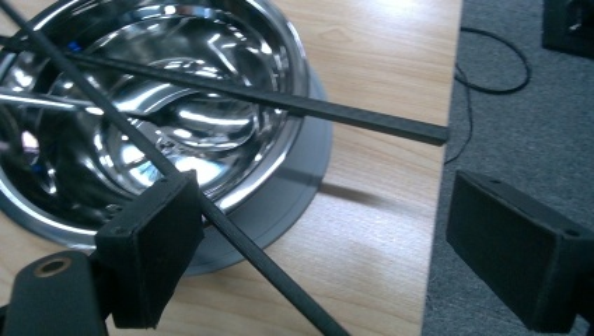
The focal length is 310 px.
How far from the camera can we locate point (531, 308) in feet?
0.216

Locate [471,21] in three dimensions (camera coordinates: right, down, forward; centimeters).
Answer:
(60.4, -50.4, 104.3)

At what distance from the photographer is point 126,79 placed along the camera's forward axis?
168 mm

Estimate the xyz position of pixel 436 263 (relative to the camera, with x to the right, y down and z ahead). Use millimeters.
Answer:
(342, 236, 741)

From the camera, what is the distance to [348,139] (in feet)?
0.563

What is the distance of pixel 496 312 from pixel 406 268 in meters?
0.743

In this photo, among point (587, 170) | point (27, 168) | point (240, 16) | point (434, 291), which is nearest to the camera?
point (27, 168)

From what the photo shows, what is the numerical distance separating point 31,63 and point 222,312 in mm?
142

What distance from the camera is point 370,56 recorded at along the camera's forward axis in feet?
0.637

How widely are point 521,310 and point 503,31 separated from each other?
1254mm

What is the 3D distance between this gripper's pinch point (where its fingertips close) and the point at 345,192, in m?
0.051

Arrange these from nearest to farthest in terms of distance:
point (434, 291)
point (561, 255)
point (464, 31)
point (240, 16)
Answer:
1. point (561, 255)
2. point (240, 16)
3. point (434, 291)
4. point (464, 31)

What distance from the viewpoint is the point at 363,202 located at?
0.518ft

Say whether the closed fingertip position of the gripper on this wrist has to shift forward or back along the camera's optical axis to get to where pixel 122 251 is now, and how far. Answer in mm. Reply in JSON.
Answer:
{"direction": "back", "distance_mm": 52}

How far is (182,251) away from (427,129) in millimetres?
93

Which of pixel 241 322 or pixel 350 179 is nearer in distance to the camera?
pixel 241 322

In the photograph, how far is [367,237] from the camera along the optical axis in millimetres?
151

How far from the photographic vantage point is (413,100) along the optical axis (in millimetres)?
182

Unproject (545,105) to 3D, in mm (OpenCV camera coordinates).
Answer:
(754, -187, 914)

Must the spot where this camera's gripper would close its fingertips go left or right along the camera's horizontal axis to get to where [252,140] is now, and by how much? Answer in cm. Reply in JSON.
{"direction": "left", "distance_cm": 3.1}

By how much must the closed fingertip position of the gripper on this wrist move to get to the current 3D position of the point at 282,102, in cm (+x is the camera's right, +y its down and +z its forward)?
(-1.4, -3.2, 0.7)

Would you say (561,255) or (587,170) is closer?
(561,255)

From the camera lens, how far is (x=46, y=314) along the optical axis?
0.048 metres

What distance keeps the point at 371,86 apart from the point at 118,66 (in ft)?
0.450

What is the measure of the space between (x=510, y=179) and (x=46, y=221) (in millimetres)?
988

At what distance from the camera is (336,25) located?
20.4 centimetres

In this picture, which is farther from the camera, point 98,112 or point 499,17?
point 499,17
